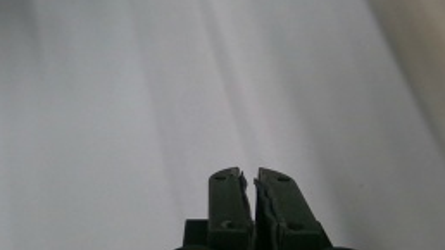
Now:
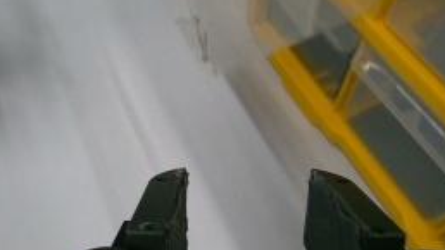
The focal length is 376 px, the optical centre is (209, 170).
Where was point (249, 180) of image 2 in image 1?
[383, 165]
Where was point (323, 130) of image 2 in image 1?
out of view
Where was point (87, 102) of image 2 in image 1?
[153, 17]
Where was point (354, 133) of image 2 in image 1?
out of view
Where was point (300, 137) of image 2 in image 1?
out of view
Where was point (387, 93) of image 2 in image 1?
out of view
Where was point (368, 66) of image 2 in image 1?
out of view
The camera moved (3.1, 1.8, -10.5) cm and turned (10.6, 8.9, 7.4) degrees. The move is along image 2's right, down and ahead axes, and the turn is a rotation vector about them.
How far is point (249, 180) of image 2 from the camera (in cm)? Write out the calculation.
Same point in image 1: (383, 165)
Lens distortion: small
With the camera's turn undone = (383, 165) rotated by (-10.6, -8.9, -7.4) degrees = (320, 216)
Disparity in x = 320 - 249 = 71 px
Pixels from centre = 320 - 209 = 111 px
Depth = (focal length · move right - pixels from centre · move ahead) / disparity = (376 · 3.1 - 111 · (-10.5)) / 71 = (1165.6 - (-1165.5)) / 71 = 2331.1 / 71 = 32.8 cm
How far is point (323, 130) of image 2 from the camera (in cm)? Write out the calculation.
Same point in image 1: out of view, so can't triangulate
Estimated depth ≈ 32.7 cm
